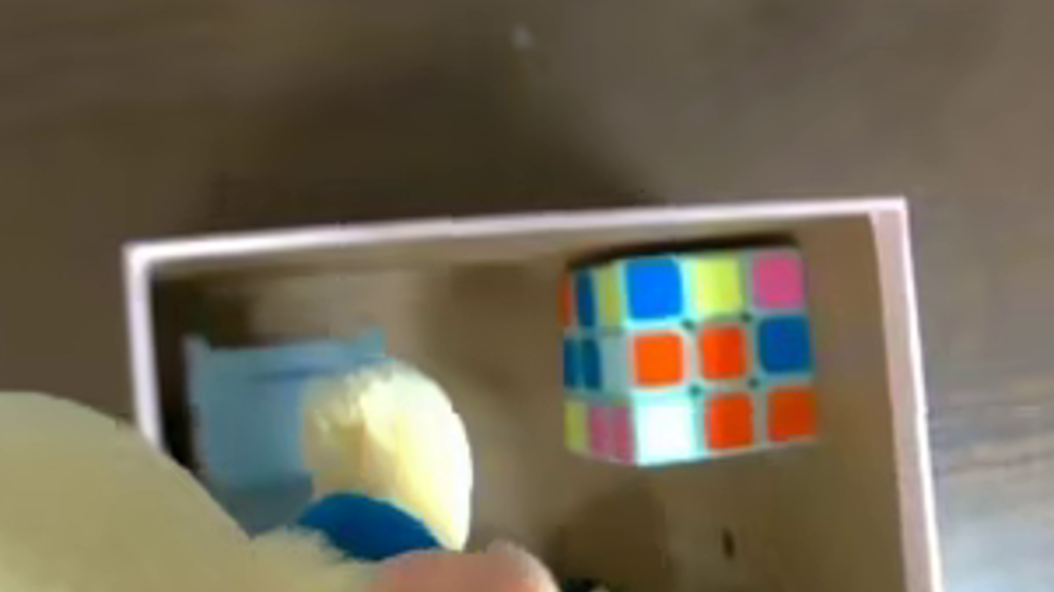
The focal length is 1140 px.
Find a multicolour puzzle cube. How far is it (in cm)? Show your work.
Position in the image: (688, 376)
Edge pixels: (564, 365), (809, 348)
Size in pixels = √((809 - 564)² + (365 - 348)²) = 246 px
Actual size ≈ 7.1 cm
Depth = focal length · actual size / size in pixels = 1140 · 7.1 / 246 = 32.9 cm
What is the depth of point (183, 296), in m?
0.342
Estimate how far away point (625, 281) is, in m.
0.310
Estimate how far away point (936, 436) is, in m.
0.398
